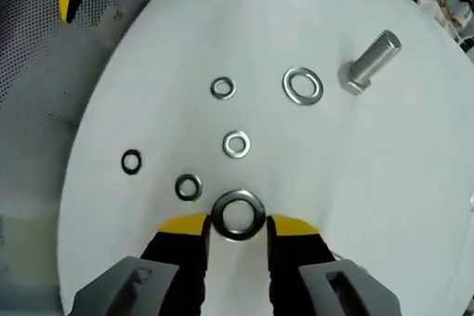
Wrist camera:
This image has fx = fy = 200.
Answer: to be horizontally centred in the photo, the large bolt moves left.
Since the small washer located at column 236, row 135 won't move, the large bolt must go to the left in the image to meet it.
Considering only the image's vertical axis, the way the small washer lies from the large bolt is down.
